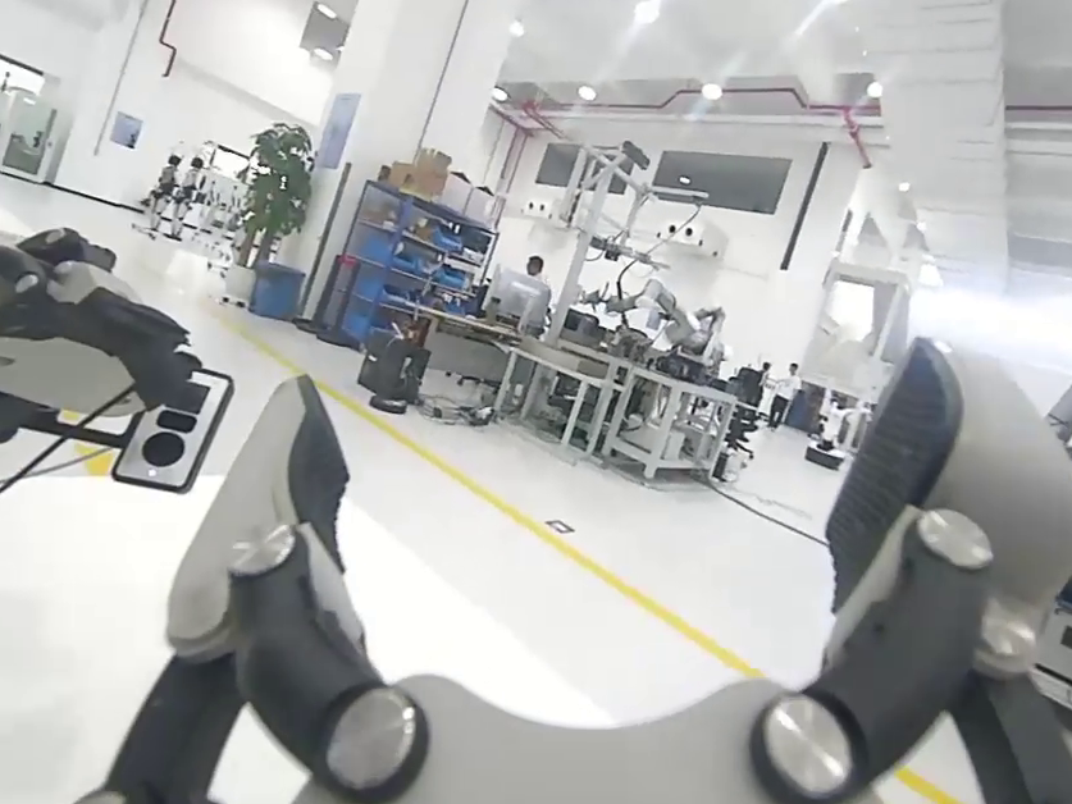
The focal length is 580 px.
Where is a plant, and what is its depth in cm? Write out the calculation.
Pixel: (281, 158)
Edge pixels: (271, 254), (286, 124)
Apparent span = √((286 − 271)² + (254 − 124)²) = 131 px
Real span ≈ 117.9 cm
Distance from the camera = focal length × real span ÷ apparent span = 580 × 117.9 ÷ 131 = 522.0 cm
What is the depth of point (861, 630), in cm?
6.7
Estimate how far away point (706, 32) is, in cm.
637.4
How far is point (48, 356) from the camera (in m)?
0.194
